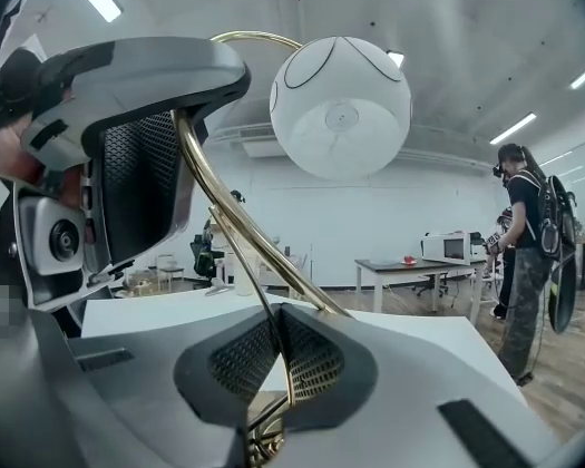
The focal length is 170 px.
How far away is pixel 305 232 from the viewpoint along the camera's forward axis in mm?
3382

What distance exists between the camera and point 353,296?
112.84 inches

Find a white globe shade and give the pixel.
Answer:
[341,106]

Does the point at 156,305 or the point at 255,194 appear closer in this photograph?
the point at 156,305

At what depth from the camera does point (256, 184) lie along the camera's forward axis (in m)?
3.49

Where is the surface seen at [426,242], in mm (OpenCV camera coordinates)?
(1337, 107, 1462)

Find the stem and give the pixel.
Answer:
[239, 221]

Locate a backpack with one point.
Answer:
(551, 222)

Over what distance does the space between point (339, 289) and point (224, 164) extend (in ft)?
12.18

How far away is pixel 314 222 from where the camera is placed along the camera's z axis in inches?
133.24

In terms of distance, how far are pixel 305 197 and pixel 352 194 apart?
985 mm

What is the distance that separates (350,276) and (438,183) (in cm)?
302.2

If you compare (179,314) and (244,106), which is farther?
(244,106)

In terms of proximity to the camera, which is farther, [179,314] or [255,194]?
[255,194]

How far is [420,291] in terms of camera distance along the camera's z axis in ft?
8.17

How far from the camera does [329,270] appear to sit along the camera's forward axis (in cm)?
330.8

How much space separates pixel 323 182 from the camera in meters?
3.41

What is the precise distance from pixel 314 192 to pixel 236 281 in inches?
119.79

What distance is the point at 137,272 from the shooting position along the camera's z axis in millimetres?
2448

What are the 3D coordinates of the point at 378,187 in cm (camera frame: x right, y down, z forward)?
(184.5, -96.1, 332.7)
